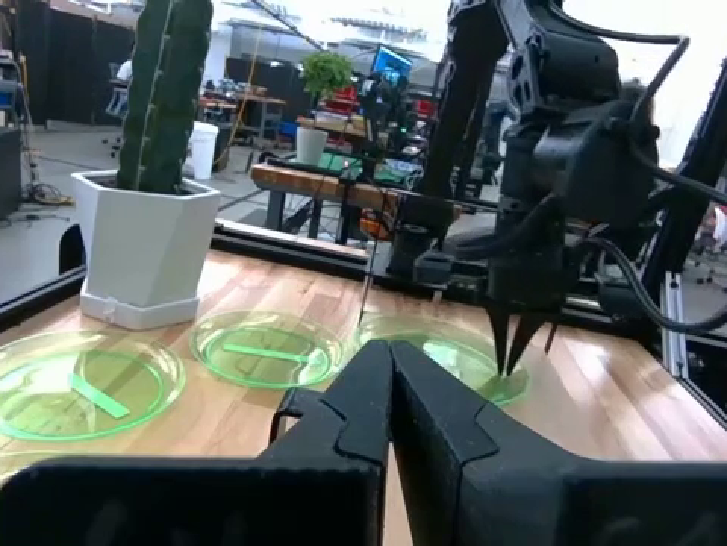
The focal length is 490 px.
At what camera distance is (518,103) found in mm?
388

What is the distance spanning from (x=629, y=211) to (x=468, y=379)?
253mm

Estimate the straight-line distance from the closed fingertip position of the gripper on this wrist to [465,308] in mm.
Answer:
649

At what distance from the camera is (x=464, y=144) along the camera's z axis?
68.2 centimetres

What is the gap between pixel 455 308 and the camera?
73.2 centimetres

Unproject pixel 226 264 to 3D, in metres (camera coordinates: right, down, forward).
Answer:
(-0.206, -0.013, 0.731)

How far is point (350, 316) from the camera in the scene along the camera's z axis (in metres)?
0.64

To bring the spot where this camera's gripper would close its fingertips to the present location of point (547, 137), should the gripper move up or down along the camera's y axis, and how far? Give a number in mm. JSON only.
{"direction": "up", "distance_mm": 117}

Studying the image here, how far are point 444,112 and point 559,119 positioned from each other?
0.30 metres

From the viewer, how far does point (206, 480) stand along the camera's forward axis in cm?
3.4

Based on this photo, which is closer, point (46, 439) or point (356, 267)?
point (46, 439)

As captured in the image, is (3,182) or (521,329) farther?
(3,182)

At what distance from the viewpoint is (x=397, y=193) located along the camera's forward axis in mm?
732

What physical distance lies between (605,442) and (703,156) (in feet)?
1.47

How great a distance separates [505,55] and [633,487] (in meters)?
0.65

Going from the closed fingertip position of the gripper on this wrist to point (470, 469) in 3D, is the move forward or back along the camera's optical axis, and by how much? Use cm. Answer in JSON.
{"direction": "back", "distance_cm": 5.2}

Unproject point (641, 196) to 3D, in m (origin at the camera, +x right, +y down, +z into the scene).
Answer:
(0.184, -0.051, 0.329)

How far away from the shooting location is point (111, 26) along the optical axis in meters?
4.56

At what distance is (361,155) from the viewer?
6.674ft

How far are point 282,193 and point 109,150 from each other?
140.60 inches

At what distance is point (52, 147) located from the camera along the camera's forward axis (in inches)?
176.00

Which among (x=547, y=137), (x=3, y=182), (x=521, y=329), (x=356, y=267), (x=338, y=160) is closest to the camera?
(x=547, y=137)

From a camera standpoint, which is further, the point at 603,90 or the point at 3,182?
the point at 3,182

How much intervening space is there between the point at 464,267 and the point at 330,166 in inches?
66.76

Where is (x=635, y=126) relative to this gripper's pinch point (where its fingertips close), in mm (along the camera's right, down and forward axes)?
(166, -113, 207)

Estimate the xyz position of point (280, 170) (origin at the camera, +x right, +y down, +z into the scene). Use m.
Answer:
(-0.303, -0.373, 1.788)

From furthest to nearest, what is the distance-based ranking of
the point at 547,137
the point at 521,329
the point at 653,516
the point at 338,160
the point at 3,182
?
the point at 3,182 > the point at 338,160 > the point at 521,329 > the point at 547,137 > the point at 653,516
